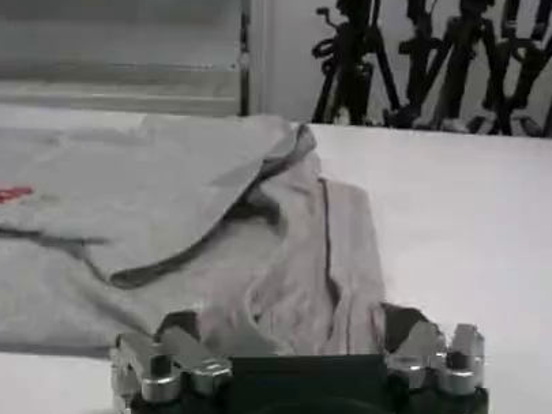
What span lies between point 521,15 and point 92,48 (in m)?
1.207

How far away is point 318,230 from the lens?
28.6 cm

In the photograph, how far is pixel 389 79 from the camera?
3.594ft

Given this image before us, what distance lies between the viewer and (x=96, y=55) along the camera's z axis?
4.210 ft

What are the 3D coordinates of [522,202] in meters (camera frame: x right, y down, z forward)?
(0.209, -0.004, 0.377)

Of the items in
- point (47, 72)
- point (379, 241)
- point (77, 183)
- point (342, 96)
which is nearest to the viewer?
point (379, 241)

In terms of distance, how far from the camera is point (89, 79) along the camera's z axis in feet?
3.736

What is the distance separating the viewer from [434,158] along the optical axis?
47.4cm

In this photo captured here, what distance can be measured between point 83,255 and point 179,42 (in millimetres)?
1121

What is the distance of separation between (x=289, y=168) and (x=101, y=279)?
16.6cm

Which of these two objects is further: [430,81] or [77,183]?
[430,81]

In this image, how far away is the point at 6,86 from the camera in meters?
1.049

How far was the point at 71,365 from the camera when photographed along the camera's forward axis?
0.667 ft

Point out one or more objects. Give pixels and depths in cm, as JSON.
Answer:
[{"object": "shirt", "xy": [47, 236], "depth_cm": 27.6}]

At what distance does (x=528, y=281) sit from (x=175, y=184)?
27.2cm

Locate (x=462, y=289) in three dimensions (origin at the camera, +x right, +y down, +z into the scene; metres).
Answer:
(0.110, 0.049, 0.262)

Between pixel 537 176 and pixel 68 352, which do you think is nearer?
pixel 68 352

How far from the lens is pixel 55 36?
1.263 meters
